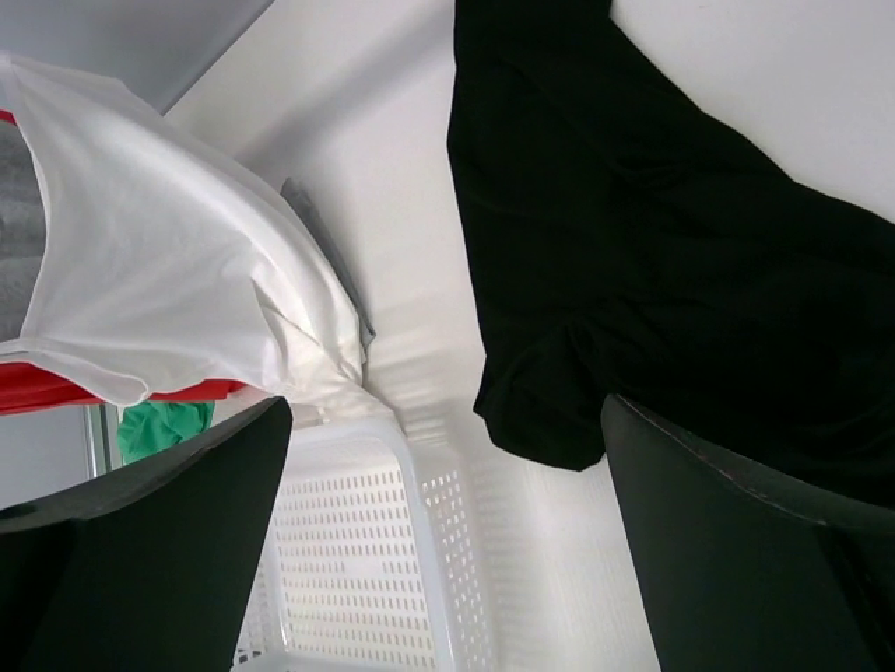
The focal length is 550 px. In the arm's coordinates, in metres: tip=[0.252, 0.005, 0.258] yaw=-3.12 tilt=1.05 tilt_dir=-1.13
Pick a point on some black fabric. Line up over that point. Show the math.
Black fabric: at (653, 266)
Where the gripper would land: (665, 382)
Gap right in the picture ≈ -0.006 m
Gap up in the picture ≈ 0.072 m
Picture right, in the arm's axes = (cos(yaw), sin(yaw)) = (cos(-3.12), sin(-3.12)) = (-1.000, -0.022)
Picture up, in the arm's axes = (-sin(yaw), cos(yaw)) = (0.022, -1.000)
Move = gap right × picture right + gap up × picture up = -0.006 × (-1.000, -0.022) + 0.072 × (0.022, -1.000) = (0.008, -0.072) m
Goal = tip + move = (0.252, 0.005) + (0.008, -0.072) = (0.260, -0.067) m
Distance to move = √(0.008² + (-0.072)²) = 0.072 m
Already lined up (within 0.02 m)? 0.072 ≥ 0.02, so no
